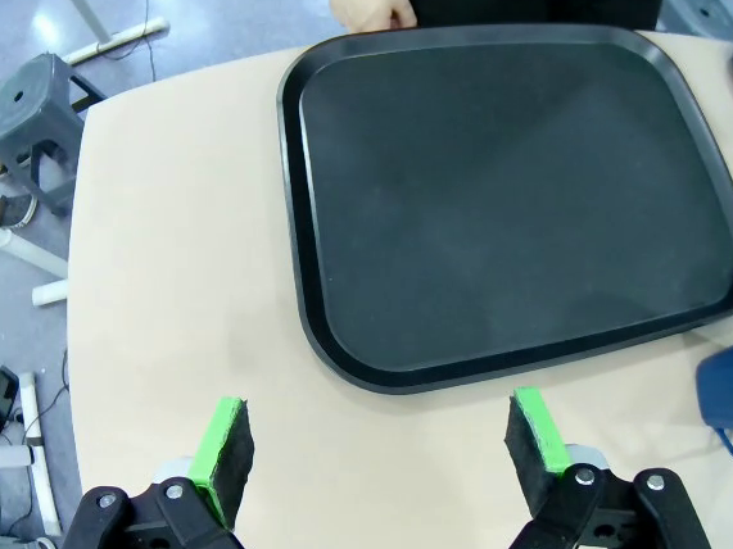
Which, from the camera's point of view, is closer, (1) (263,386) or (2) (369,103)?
(1) (263,386)

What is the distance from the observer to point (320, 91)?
1.052 feet

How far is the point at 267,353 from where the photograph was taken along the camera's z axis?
27.5cm

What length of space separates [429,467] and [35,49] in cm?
219.3

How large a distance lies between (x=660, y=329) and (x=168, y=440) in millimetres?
321

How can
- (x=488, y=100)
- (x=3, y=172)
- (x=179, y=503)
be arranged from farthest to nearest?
(x=3, y=172)
(x=488, y=100)
(x=179, y=503)

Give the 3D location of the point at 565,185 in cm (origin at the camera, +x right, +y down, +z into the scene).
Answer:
(13.6, -6.1, 29.6)

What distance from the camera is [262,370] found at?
0.272 m

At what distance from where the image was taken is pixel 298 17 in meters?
1.408

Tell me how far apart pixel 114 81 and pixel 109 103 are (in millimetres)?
1365

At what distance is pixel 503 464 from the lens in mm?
253

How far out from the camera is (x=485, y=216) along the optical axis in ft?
0.955

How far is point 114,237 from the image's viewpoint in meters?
0.298

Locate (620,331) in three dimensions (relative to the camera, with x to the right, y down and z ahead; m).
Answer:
(0.162, 0.037, 0.266)

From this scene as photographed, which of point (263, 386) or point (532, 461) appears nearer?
point (532, 461)

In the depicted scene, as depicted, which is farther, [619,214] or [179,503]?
[619,214]

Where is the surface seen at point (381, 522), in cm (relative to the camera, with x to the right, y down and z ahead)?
(0.8, 14.5, 24.6)

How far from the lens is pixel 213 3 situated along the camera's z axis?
4.775ft

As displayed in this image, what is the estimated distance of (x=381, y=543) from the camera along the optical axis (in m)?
0.243

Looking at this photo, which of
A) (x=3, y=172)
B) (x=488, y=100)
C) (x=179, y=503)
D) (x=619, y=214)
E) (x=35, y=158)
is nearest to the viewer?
(x=179, y=503)

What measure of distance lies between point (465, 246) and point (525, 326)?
0.204 ft

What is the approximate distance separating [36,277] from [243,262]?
51.26 inches

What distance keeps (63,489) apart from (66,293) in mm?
567
